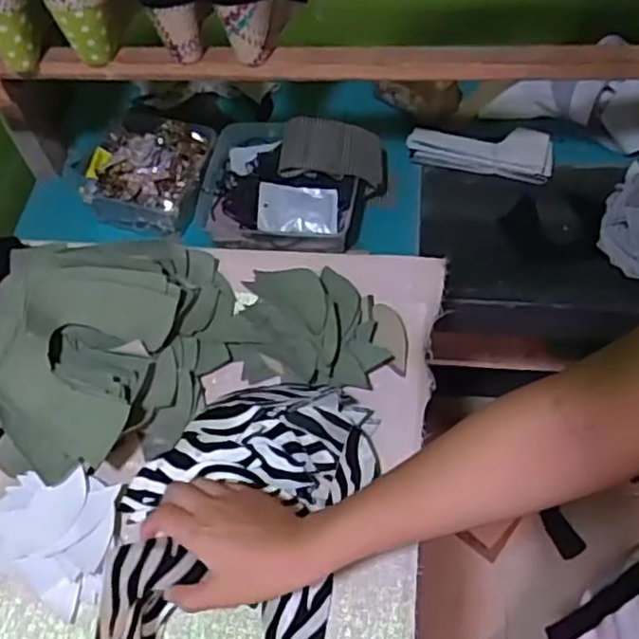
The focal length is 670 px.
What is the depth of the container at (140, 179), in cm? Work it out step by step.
Endpoints: (152, 110), (116, 224)
Physical size: about 16.2 cm
Size in pixels = sqrt((152 - 116)^2 + (224 - 110)^2) = 120 px
Depth = focal length * physical size / size in pixels = 670 * 16.2 / 120 = 90.5 cm
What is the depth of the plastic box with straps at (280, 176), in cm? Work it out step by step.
Endpoints: (202, 184), (386, 184)
Physical size: about 23.7 cm
Size in pixels = 386 - 202 = 184 px
Depth = focal length * physical size / size in pixels = 670 * 23.7 / 184 = 86.3 cm
